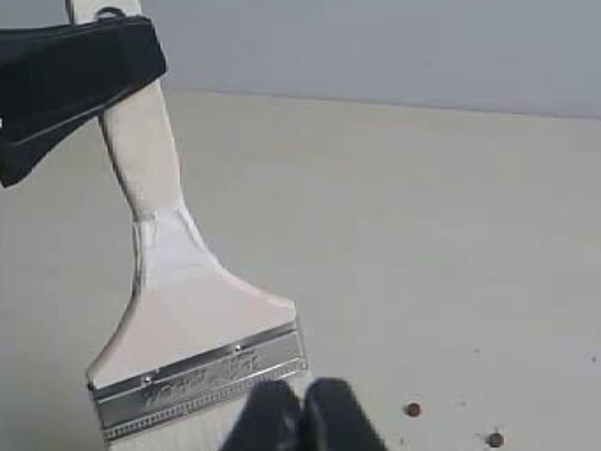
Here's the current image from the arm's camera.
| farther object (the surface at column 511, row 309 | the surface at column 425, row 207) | surface at column 425, row 207 |
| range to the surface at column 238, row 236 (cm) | 66.0 |
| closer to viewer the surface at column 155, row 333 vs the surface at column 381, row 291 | surface at column 155, row 333 |
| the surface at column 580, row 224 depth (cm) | 59.5 |
